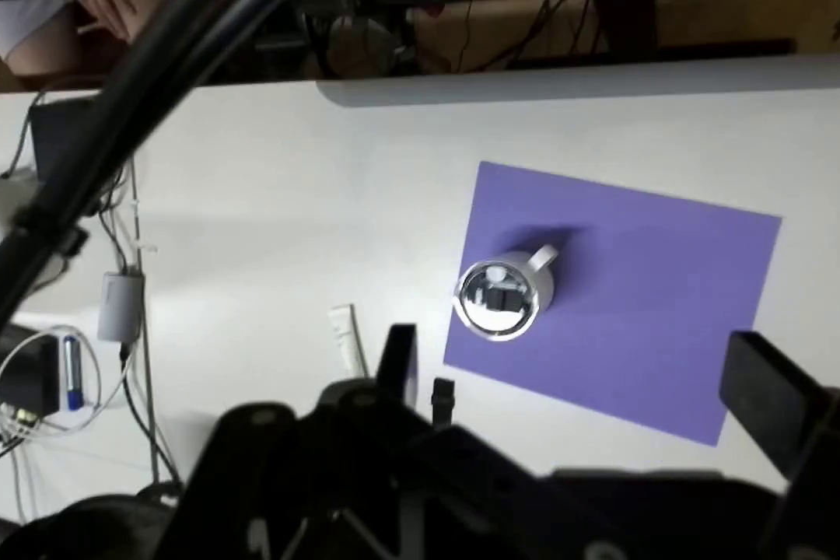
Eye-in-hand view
the grey adapter length: 10.2 centimeters
camera depth of the lid: 58.6 centimeters
closer to viewer the sheet vs the grey adapter: the sheet
